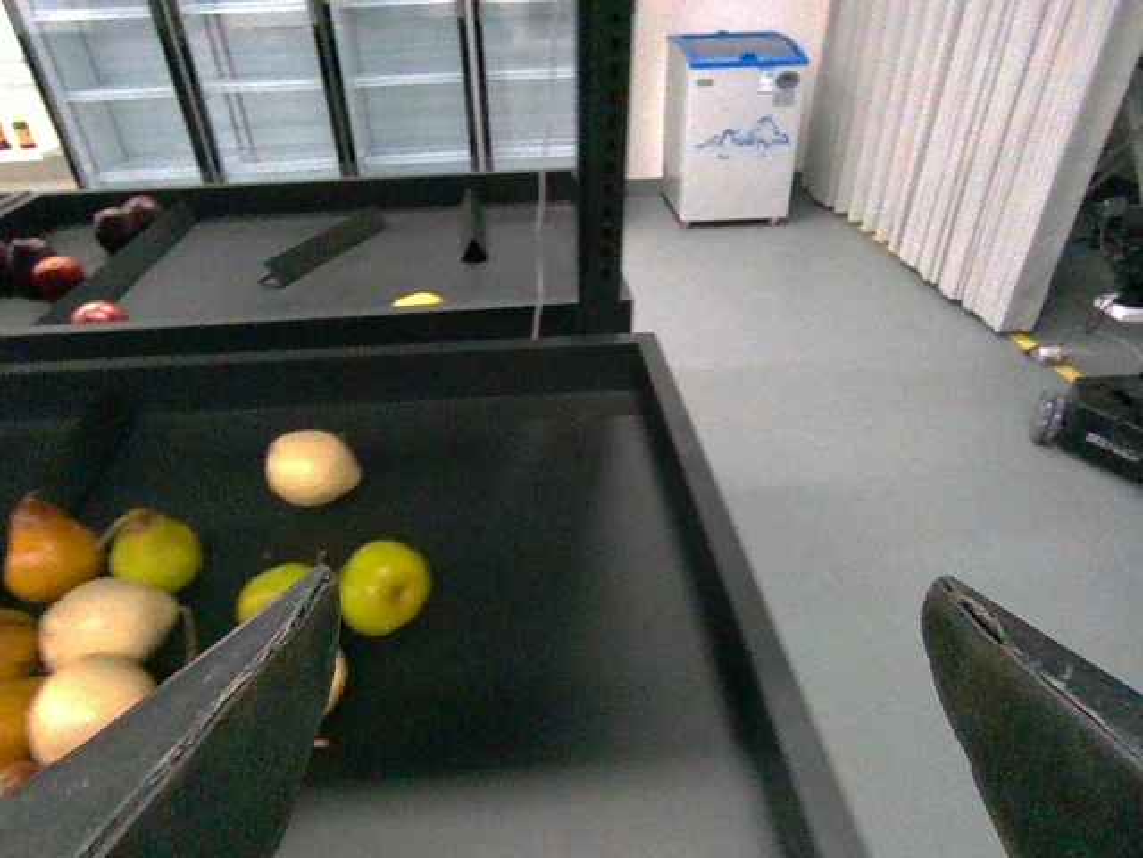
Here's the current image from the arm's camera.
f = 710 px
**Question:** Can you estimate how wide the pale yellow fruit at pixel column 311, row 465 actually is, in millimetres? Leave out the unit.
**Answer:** 89

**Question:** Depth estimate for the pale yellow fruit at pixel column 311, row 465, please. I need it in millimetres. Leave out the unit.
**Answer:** 733

